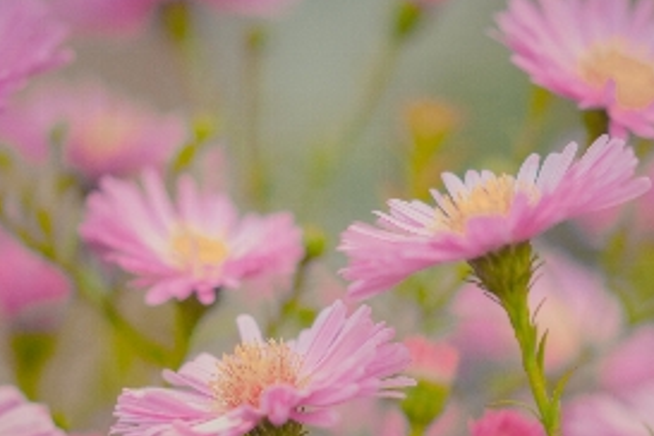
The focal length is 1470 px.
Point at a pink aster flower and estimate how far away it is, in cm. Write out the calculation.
Position in the image: (487, 214)
Edge pixels: (343, 271), (636, 161)
Apparent size = √((636 − 343)² + (271 − 161)²) = 313 px
True size ≈ 3.5 cm
Distance from the camera = focal length × true size / apparent size = 1470 × 3.5 / 313 = 16.4 cm
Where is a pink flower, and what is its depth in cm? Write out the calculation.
Position in the image: (264, 386)
Edge pixels: (116, 432), (401, 346)
Apparent size = √((401 − 116)² + (432 − 346)²) = 298 px
True size ≈ 3.5 cm
Distance from the camera = focal length × true size / apparent size = 1470 × 3.5 / 298 = 17.3 cm
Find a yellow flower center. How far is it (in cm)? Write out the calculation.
Position in the image: (480, 202)
Edge pixels: (437, 219), (530, 185)
Apparent size = √((530 − 437)² + (219 − 185)²) = 99 px
True size ≈ 1.2 cm
Distance from the camera = focal length × true size / apparent size = 1470 × 1.2 / 99 = 17.8 cm
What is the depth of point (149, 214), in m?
0.208
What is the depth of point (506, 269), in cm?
17.1
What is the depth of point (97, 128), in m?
0.250
